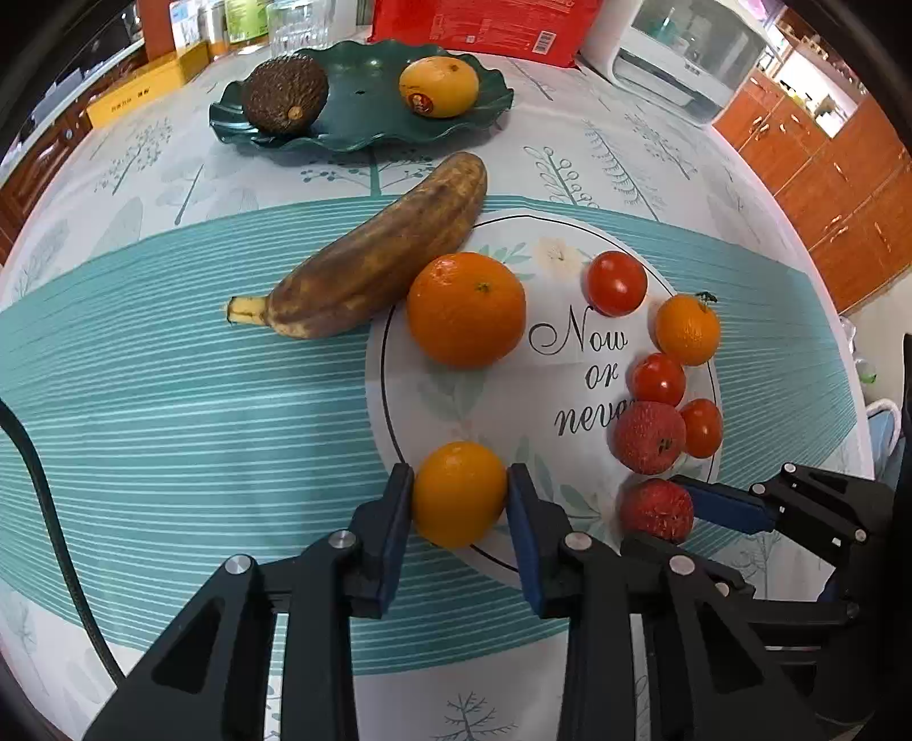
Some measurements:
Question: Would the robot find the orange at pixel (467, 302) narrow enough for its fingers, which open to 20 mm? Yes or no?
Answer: No.

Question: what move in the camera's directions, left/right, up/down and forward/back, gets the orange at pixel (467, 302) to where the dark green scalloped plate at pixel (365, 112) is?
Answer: Left 69 mm, up 172 mm, forward 75 mm.

